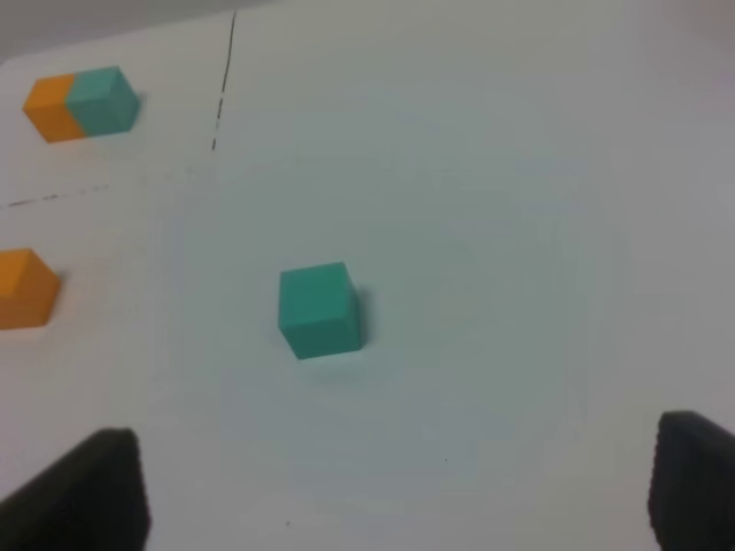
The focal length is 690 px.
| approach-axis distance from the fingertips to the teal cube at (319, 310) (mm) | 264 |
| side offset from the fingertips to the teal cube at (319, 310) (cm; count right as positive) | -3.0 |
